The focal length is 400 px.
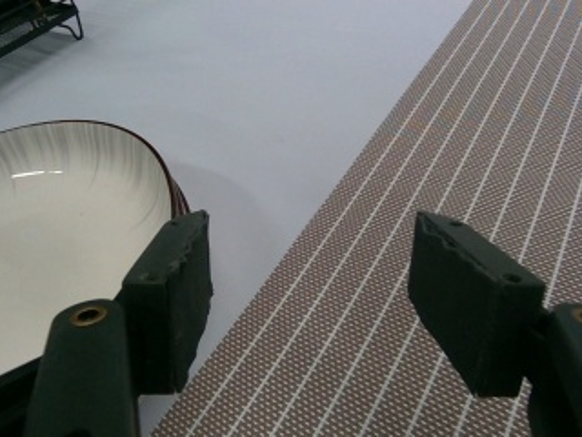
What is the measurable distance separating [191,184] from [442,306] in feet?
0.555

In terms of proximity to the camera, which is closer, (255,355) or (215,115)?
(255,355)

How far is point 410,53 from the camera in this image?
28.0 cm

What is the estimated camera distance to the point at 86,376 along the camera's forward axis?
5.0 cm

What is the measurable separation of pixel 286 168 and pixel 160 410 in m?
0.134

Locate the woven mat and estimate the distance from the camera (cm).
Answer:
(471, 137), 21.6 cm

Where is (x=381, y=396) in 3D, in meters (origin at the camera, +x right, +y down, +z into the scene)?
(0.031, 0.062, 0.139)

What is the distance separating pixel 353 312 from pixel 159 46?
30.5 cm

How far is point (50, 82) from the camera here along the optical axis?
0.334 meters

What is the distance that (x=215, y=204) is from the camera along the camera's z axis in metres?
0.211

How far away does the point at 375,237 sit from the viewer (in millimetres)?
183

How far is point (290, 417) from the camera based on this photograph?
13.8 centimetres

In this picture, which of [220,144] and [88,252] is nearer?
[88,252]

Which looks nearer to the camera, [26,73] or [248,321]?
[248,321]

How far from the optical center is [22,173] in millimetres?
208

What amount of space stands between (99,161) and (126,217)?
0.038 metres

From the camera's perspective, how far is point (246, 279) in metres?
0.178

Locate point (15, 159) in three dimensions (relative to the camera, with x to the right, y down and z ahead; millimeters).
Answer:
(-149, -32, 206)
